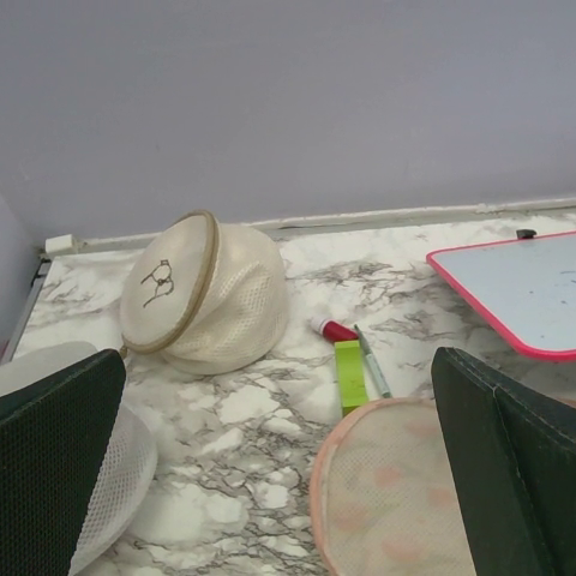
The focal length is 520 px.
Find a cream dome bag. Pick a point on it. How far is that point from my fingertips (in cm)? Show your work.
Where the fingertips would meet: at (276, 360), depth ≈ 14.9 cm
Cream dome bag: at (203, 299), depth ≈ 47.1 cm
Forward = object depth − fingertip depth = 47.1 − 14.9 = 32.2 cm
Right of the fingertips ≈ -8.2 cm
Down from the fingertips ≈ -1.5 cm
Distance = √(forward² + right² + down²) = √(32.2² + (-8.2)² + (-1.5)²) = 33.3 cm
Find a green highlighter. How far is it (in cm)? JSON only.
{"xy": [348, 348], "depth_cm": 52.4}
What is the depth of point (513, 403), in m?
0.099
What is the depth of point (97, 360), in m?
0.132
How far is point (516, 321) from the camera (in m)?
0.385
